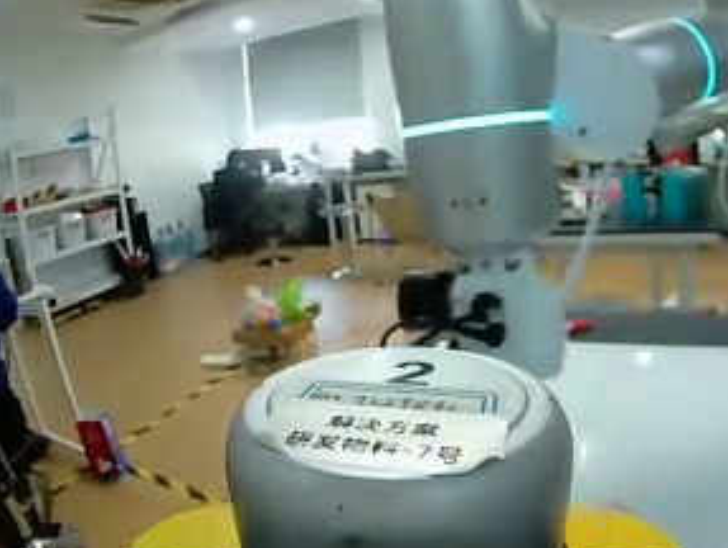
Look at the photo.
The camera is separated from the spot at pixel [249, 333] by 277cm.
Seen from the camera, of the spot at pixel [19, 54] and the spot at pixel [257, 102] the further one is the spot at pixel [257, 102].
The photo places the spot at pixel [531, 84] at a depth of 30cm.
